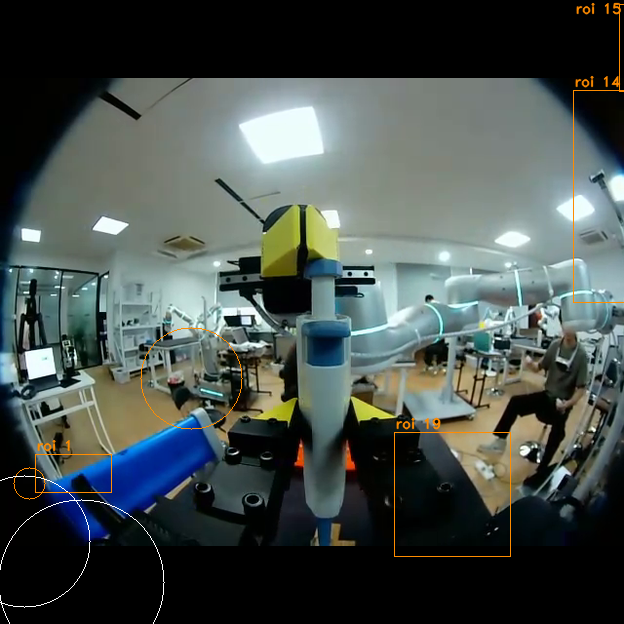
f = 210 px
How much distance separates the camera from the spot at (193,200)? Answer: 1.89 m
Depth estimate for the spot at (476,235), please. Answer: 2.75 m
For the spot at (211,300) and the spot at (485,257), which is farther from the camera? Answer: The spot at (211,300)
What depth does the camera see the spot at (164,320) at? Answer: 2.25 m
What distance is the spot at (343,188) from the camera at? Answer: 2.06 m
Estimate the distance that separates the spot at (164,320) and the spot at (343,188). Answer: 2.89 m
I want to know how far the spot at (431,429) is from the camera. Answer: 0.60 m
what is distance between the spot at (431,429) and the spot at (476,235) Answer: 3.79 m
